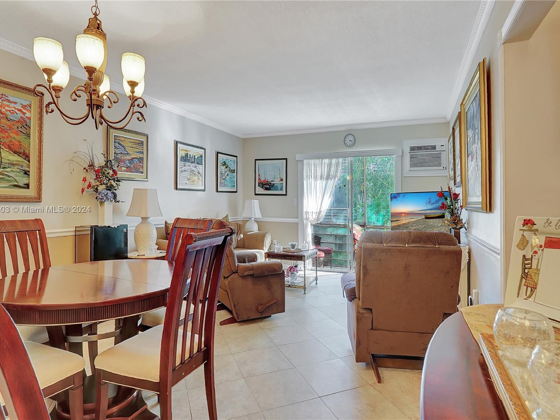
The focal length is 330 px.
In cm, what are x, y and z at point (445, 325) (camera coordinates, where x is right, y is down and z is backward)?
(47, 33, -91)

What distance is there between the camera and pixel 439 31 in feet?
8.89

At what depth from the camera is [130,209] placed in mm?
3768

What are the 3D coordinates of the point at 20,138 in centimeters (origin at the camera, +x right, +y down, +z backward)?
(-237, -65, -298)

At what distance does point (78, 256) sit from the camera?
3469mm

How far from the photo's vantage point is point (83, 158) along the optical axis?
3.58m

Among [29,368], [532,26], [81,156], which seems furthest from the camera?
[81,156]

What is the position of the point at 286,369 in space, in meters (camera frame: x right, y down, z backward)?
(0.05, 1.19, -2.43)

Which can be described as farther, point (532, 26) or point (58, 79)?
point (58, 79)

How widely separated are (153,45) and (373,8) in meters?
1.89

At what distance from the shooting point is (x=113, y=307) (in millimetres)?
1401

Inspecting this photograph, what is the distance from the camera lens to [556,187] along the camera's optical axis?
5.62 ft

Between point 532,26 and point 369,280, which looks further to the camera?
point 369,280

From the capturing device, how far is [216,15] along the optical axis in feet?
8.05

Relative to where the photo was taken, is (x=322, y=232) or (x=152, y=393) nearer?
(x=152, y=393)

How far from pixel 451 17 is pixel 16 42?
144 inches

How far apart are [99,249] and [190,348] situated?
2.33 m

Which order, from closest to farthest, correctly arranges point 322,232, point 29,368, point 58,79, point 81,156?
1. point 29,368
2. point 58,79
3. point 81,156
4. point 322,232

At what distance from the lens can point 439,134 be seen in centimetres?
544

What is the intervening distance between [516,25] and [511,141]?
589 mm

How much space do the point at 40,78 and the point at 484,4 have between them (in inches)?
154

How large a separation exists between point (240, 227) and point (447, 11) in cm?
440

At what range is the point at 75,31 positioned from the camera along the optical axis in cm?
269
